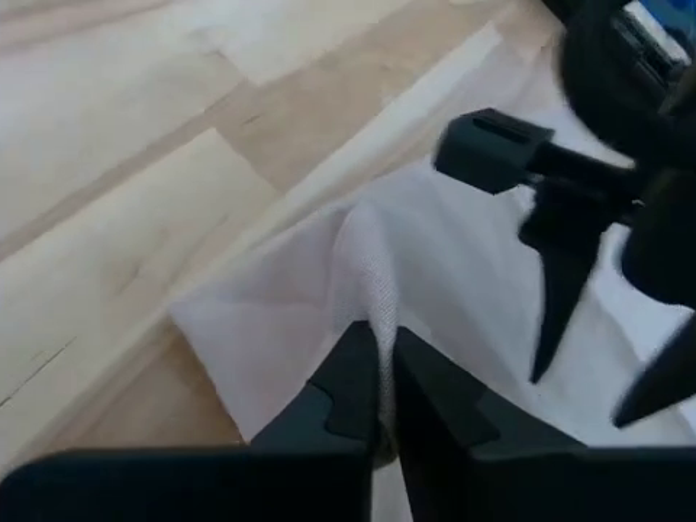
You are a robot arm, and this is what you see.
Question: Estimate the camera's range to the spot at pixel (342,131). Report lengths in inches. Roughly is fine.
Answer: 10 inches

Question: Quick sanity check: the spot at pixel (21,231) more than 11 inches out from the camera? Write 1 for yes and 0 for no.
Answer: 0

Question: How much distance lies between the spot at pixel (121,99) and the spot at pixel (451,81), point to point? Report lengths in inches. Roughly is fine.
Answer: 8 inches

Question: What distance separates the spot at pixel (451,81) from the camera? Report lengths in inches. Roughly is fine.
Answer: 12 inches

Question: camera to the spot at pixel (121,99) distance pls
Report lengths in inches. Roughly is fine.
Answer: 7 inches

Question: Range to the spot at pixel (181,361)? Report lengths in inches. Roughly is fine.
Answer: 6 inches

Question: Range to the spot at pixel (379,483)? Report lengths in inches. Roughly is fine.
Answer: 7 inches

Question: Can you measure the spot at pixel (181,361) to the spot at pixel (21,231)? Report lengths in inches. Roughly is fine.
Answer: 3 inches

